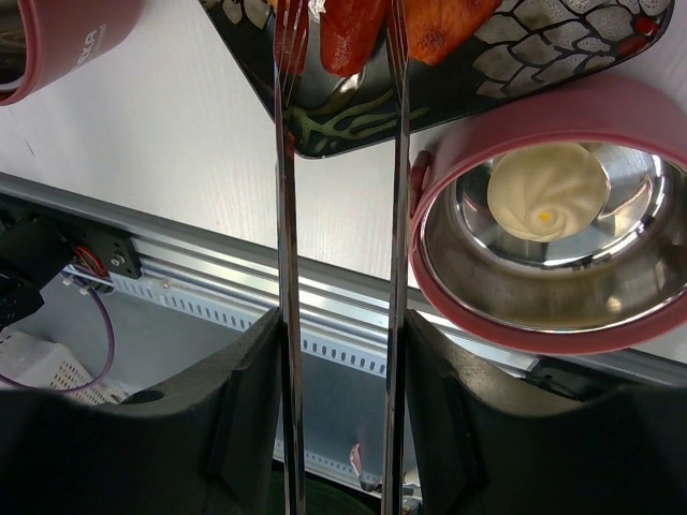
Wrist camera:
Query: Suppose the robot wants the black plate at pixel (535, 45) to leave its view as fast as possible. Should it rotate the camera right or left?
[A] left
[B] right
Result: A
Query: To set a sponge in the same half of the image as the part of the black plate at pixel (535, 45), should the robot put it in the right or left half?
[A] right
[B] left
Result: A
